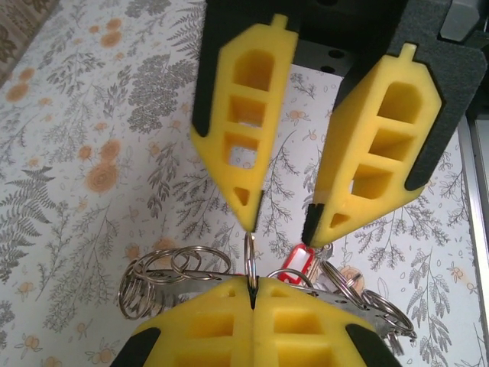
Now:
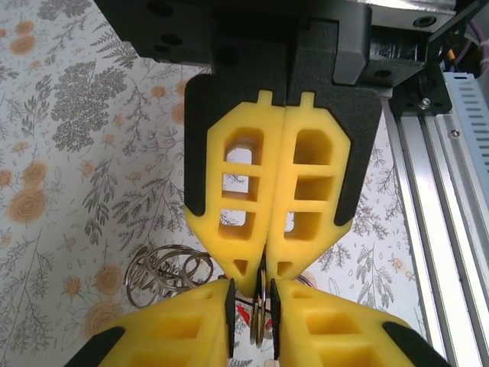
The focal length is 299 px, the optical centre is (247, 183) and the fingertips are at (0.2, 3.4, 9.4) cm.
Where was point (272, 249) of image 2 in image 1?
[334, 198]
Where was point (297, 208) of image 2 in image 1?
[369, 162]
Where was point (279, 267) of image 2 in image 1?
[334, 219]
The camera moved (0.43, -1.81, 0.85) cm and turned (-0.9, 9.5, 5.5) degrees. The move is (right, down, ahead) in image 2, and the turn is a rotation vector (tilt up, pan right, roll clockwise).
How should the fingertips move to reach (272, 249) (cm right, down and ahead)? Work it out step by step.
Match in image 1: (334, 198)
Lens distortion: small
Corrected for the turn = (334, 198) rotated by (0.9, -9.5, -5.5) degrees = (283, 187)
Parallax in y = 187 − 249 = -62 px
Pixels from centre = 187 − 183 = 4 px
Depth = (focal length × move down − pixels from centre × move ahead) / parallax = (299 × (-1.81) − 4 × 0.85) / (-62) = (-541.19 − 3.4) / (-62) = -544.59 / (-62) = 8.8 cm
Right of the camera = (x − centre x) × depth / focal length = (272 − 247) × 8.8 / 299 = 0.7 cm
Down from the camera = (y − centre y) × depth / focal length = (249 − 183) × 8.8 / 299 = 1.9 cm
Offset = (right, down, depth) − fingertips = (0.7, 1.9, 8.8) − (0.2, 3.4, 9.4) = (0.5, -1.5, -0.6) cm
Between the fingers? maybe
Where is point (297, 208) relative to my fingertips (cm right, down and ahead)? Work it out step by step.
Match in image 1: (369, 162)
Lens distortion: small
Corrected for the turn = (369, 162) rotated by (0.9, -9.5, -5.5) degrees = (312, 150)
Parallax in y = 150 − 208 = -58 px
Pixels from centre = 150 − 183 = -33 px
Depth = (focal length × move down − pixels from centre × move ahead) / parallax = (299 × (-1.81) − (-33) × 0.85) / (-58) = (-541.19 − (-28.05)) / (-58) = -513.14 / (-58) = 8.8 cm
Right of the camera = (x − centre x) × depth / focal length = (297 − 247) × 8.8 / 299 = 1.5 cm
Down from the camera = (y − centre y) × depth / focal length = (208 − 183) × 8.8 / 299 = 0.7 cm
Offset = (right, down, depth) − fingertips = (1.5, 0.7, 8.8) − (0.2, 3.4, 9.4) = (1.3, -2.7, -0.6) cm
Between the fingers? no
